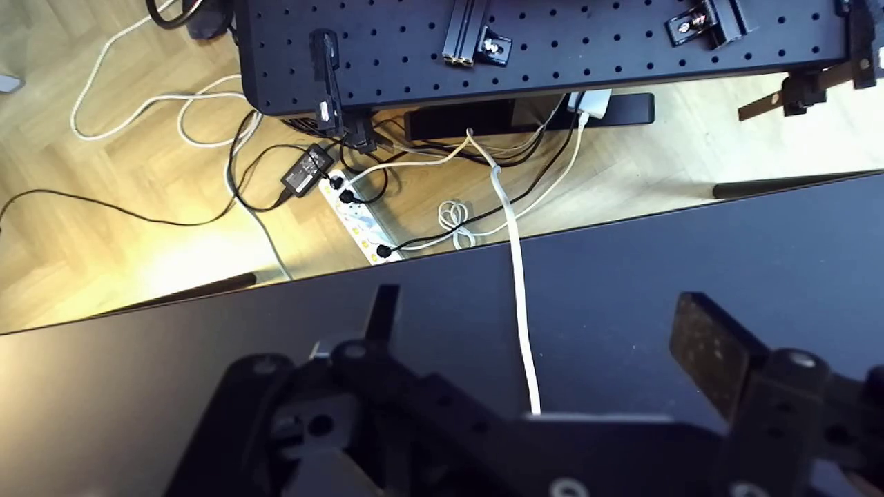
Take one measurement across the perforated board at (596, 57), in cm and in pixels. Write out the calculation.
True size: about 66.3 cm
Edge pixels: (241, 57), (846, 57)
Size in pixels = 846 - 241 = 605 px
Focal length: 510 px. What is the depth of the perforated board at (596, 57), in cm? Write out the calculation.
Depth = focal length * true size / size in pixels = 510 * 66.3 / 605 = 55.9 cm
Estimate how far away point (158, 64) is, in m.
1.416
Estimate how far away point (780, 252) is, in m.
0.515
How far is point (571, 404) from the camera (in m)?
0.556
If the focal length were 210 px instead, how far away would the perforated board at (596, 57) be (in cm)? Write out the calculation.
Depth = focal length * true size / size in pixels = 210 * 66.3 / 605 = 23.0 cm
